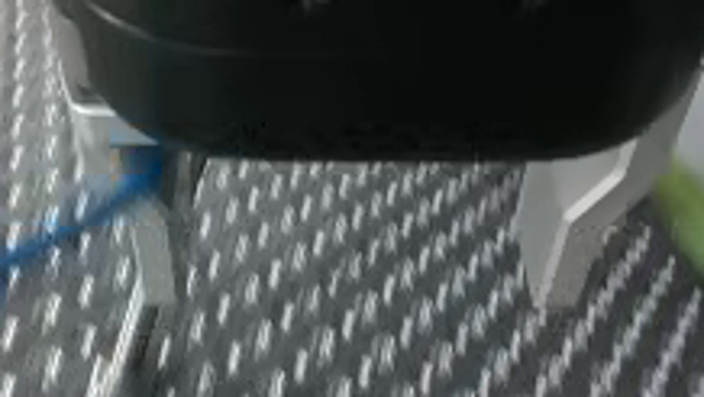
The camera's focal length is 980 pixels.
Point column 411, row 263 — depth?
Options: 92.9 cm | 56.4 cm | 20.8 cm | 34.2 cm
34.2 cm
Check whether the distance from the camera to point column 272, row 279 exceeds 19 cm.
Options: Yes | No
Yes
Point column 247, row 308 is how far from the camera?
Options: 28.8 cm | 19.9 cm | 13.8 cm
28.8 cm
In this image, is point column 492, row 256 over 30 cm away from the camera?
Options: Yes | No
Yes
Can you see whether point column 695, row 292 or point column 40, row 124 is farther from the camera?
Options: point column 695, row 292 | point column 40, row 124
point column 695, row 292
